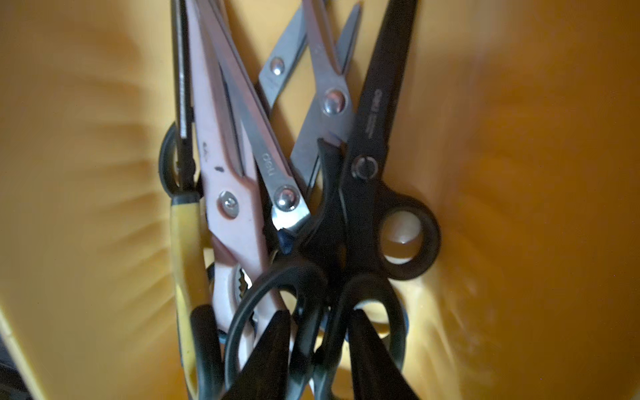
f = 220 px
Q: What's the camera depth reading for the scissors at 330,284 in cm? Return JSON.
A: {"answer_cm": 9.1}
Q: What is the lateral distance, with direction, from the gripper tips to the scissors at 330,284 in cm? Return JSON. Use signs: + is right.
A: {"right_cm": 0.5}
